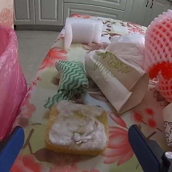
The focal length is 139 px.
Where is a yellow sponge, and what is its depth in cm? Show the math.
Location: (77, 129)
Endpoints: (48, 123), (108, 133)
Size in the image = √((108 − 48)² + (133 − 123)²) = 61 px
Real size ≈ 6.2 cm
Distance = focal length × real size ÷ size in the image = 139 × 6.2 ÷ 61 = 14.1 cm
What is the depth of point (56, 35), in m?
1.647
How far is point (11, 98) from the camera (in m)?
0.154
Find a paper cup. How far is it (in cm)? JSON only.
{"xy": [113, 79], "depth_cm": 18.5}
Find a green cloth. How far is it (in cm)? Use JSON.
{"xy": [71, 77], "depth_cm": 17.3}
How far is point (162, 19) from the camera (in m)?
0.138
